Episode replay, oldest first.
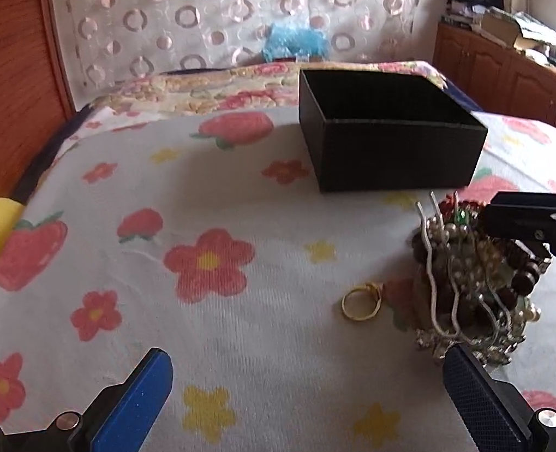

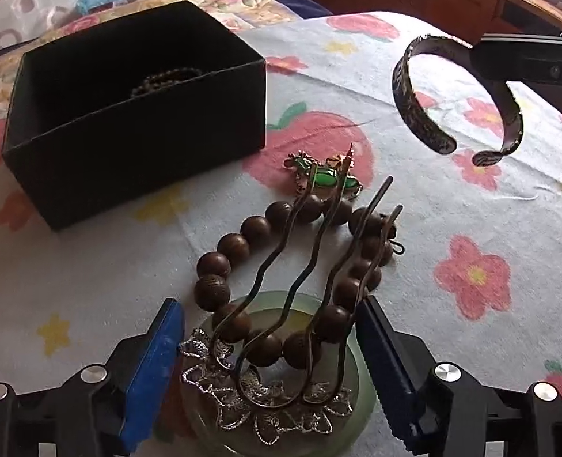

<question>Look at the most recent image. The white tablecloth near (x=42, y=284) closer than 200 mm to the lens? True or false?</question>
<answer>True</answer>
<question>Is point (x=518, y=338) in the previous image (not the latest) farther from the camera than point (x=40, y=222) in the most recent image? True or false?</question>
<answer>False</answer>
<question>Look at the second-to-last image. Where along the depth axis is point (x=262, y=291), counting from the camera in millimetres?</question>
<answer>179 mm</answer>
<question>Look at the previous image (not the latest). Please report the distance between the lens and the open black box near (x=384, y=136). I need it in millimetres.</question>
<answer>209 mm</answer>
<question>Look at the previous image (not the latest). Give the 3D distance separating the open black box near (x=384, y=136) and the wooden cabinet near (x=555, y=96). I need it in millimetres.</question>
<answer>1519 mm</answer>
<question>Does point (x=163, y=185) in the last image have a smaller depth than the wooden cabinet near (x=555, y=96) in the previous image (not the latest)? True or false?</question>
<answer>True</answer>
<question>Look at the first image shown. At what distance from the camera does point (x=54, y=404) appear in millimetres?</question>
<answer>126 mm</answer>
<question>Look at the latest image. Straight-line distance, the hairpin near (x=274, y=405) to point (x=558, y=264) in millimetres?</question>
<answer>171 mm</answer>
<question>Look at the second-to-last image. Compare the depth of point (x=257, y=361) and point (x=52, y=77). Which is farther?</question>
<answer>Point (x=52, y=77)</answer>
